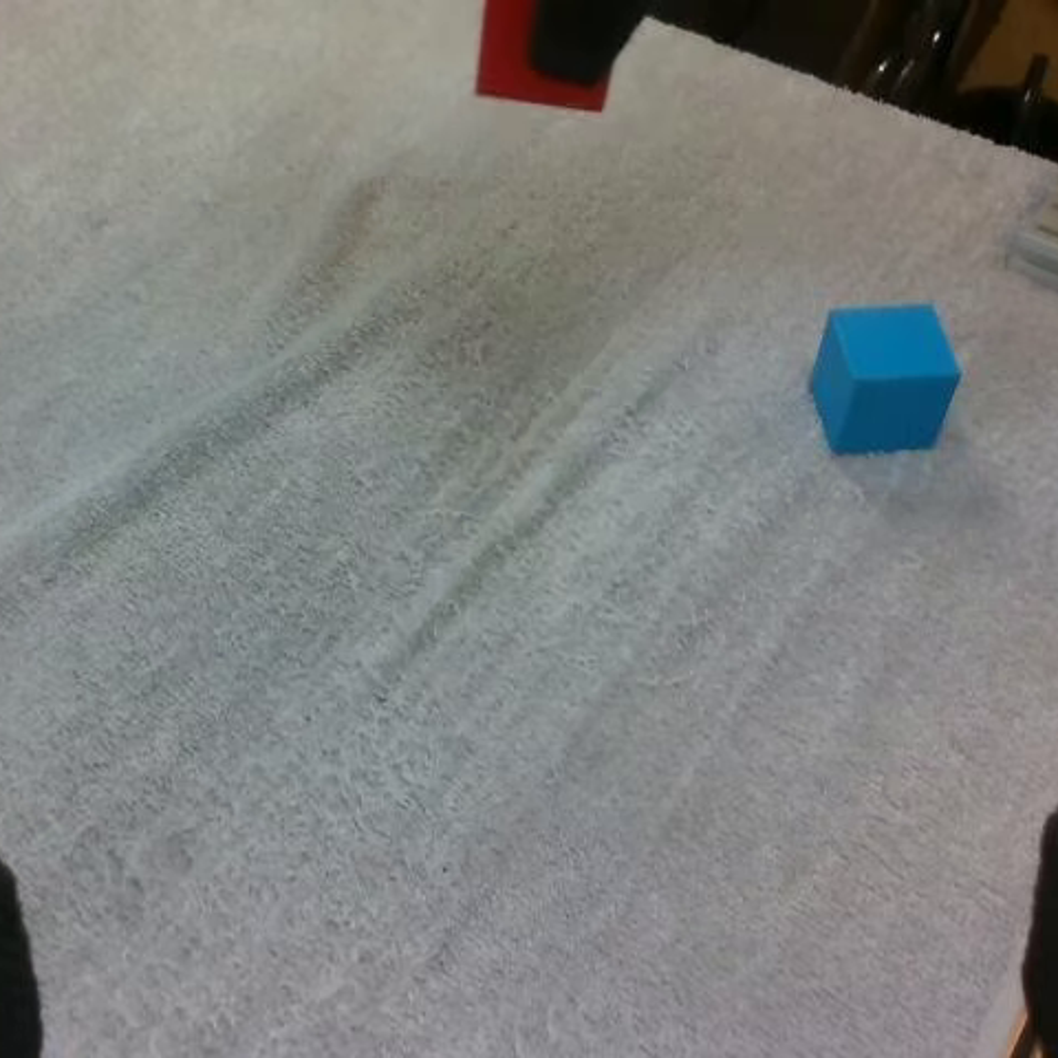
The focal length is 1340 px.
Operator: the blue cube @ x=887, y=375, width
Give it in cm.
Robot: About 5.4 centimeters
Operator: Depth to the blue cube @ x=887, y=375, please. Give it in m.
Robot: About 0.474 meters
